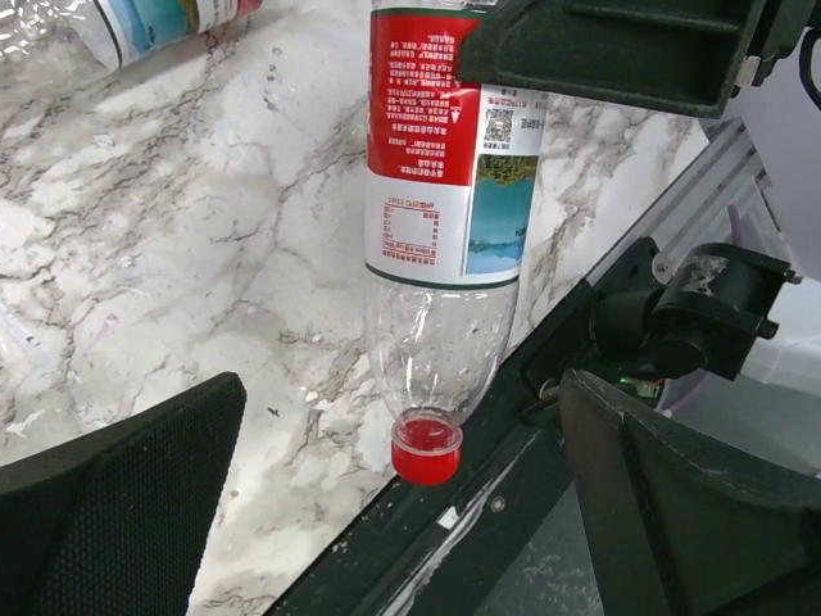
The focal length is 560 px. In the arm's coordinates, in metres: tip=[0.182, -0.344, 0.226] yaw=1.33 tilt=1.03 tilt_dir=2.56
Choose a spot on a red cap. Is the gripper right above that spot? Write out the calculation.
Red cap: at (427, 439)
Going straight down, the gripper lands at: (238, 364)
Gap right in the picture ~ 0.053 m
Gap up in the picture ~ -0.030 m
Picture right, in the arm's axes = (cos(yaw), sin(yaw)) = (cos(1.33), sin(1.33)) = (0.238, 0.971)
Picture up, in the arm's axes = (-sin(yaw), cos(yaw)) = (-0.971, 0.238)
Move = gap right * picture right + gap up * picture up = 0.053 * (0.238, 0.971) + (-0.030) * (-0.971, 0.238) = (0.042, 0.044) m
Goal = tip + move = (0.182, -0.344) + (0.042, 0.044) = (0.224, -0.300) m
Distance to move = sqrt(0.042**2 + 0.044**2) = 0.061 m
Lined up (within 0.02 m)? 0.061 >= 0.02, so no
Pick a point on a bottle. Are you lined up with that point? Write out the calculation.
Bottle: at (454, 131)
Going straight down, the gripper lands at: (238, 364)
Gap right in the picture ~ 0.029 m
Gap up in the picture ~ 0.080 m
Picture right, in the arm's axes = (cos(yaw), sin(yaw)) = (cos(1.33), sin(1.33)) = (0.238, 0.971)
Picture up, in the arm's axes = (-sin(yaw), cos(yaw)) = (-0.971, 0.238)
Move = gap right * picture right + gap up * picture up = 0.029 * (0.238, 0.971) + 0.080 * (-0.971, 0.238) = (-0.071, 0.047) m
Goal = tip + move = (0.182, -0.344) + (-0.071, 0.047) = (0.111, -0.297) m
Distance to move = sqrt((-0.071)**2 + 0.047**2) = 0.085 m
Lined up (within 0.02 m)? 0.085 >= 0.02, so no
